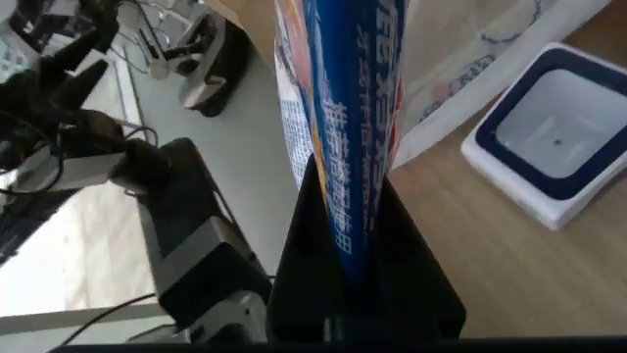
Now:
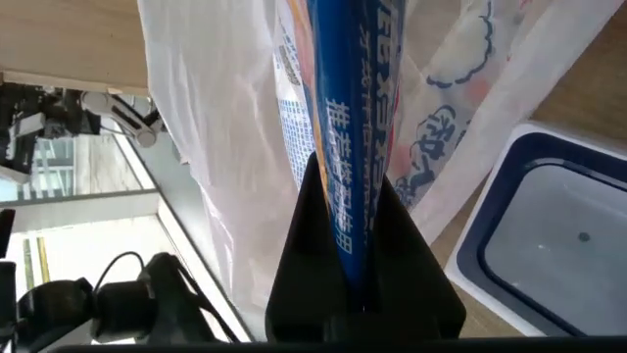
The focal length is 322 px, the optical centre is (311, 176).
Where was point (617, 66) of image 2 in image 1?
[601, 47]
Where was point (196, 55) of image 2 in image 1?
out of view
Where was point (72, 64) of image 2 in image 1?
out of view
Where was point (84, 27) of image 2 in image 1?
out of view
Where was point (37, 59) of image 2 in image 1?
out of view
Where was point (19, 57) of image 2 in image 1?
out of view
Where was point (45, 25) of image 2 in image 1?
out of view
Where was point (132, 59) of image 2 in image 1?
out of view
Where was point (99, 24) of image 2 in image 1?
out of view
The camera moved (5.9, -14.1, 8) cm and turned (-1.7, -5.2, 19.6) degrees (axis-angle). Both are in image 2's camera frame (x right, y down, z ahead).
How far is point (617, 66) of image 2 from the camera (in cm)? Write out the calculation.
In image 1: (601, 47)
Lens distortion: small
Without the rotation = (601, 47) rotated by (1.7, 5.2, -19.6) degrees = (593, -81)
Disparity in y = -81 − 66 = -147 px
Pixels from centre = -81 − 176 = -257 px
Depth = (focal length × move down − pixels from centre × move ahead) ÷ disparity = (322 × (-14.1) − (-257) × 8) ÷ (-147) = (-4540.2 − (-2056)) ÷ (-147) = -2484.2 ÷ (-147) = 16.9 cm
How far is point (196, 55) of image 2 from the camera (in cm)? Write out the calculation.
In image 1: out of view, so can't triangulate
Depth ≈ 15.8 cm
